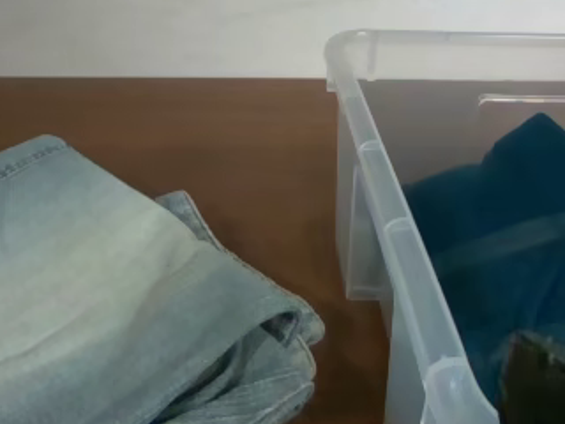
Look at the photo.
tool tip to the light-blue denim garment near (122, 343) (meters) ... 0.183
